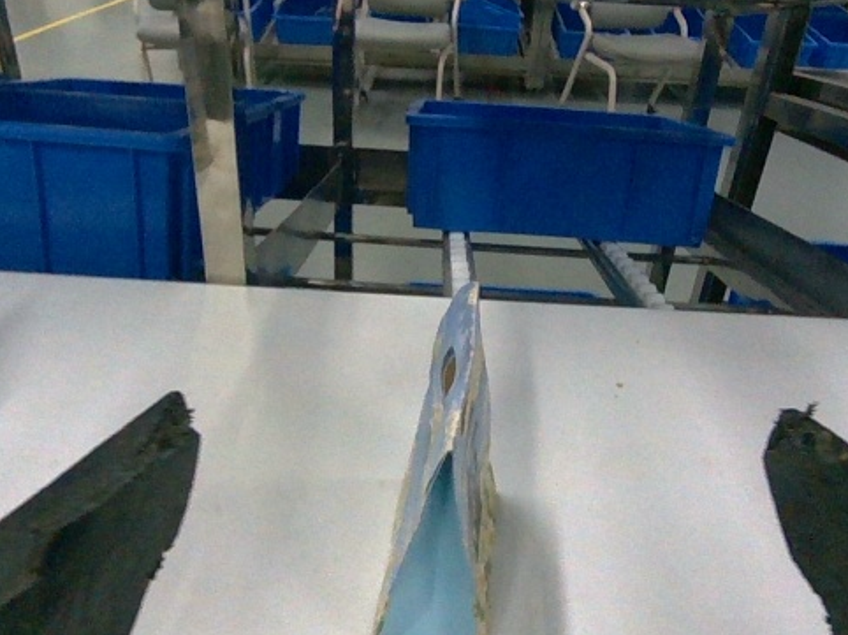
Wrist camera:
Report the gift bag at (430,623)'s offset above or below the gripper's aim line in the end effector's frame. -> 0.234 meters down
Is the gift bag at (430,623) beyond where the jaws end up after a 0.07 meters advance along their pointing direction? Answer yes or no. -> yes
